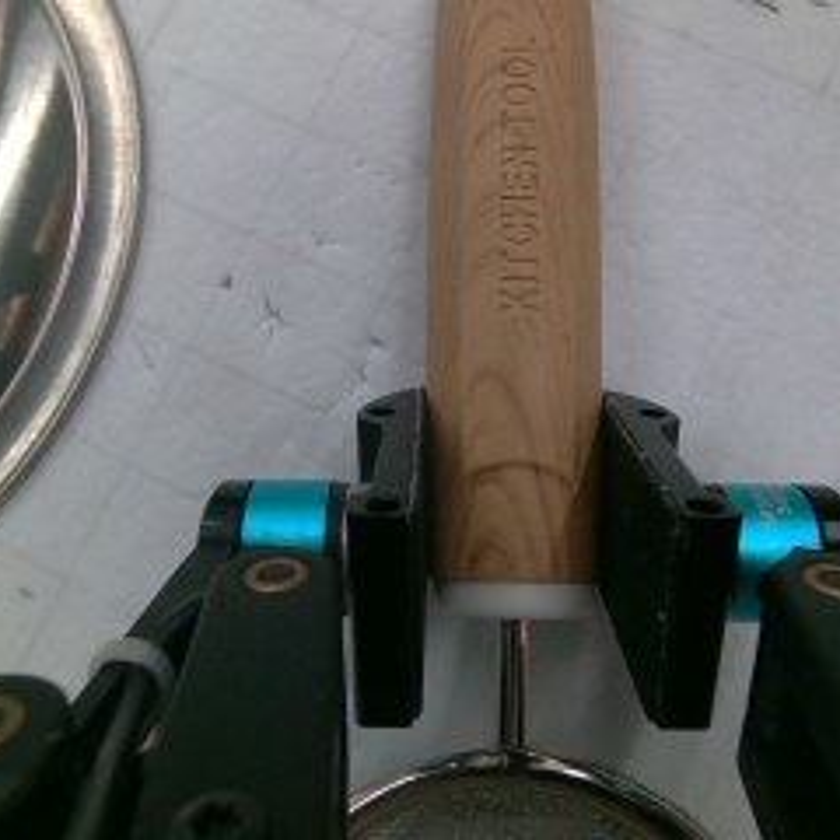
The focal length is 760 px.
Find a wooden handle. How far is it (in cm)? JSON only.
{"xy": [512, 215], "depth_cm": 8.9}
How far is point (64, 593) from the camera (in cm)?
11.3
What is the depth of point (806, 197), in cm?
11.6
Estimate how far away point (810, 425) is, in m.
0.111
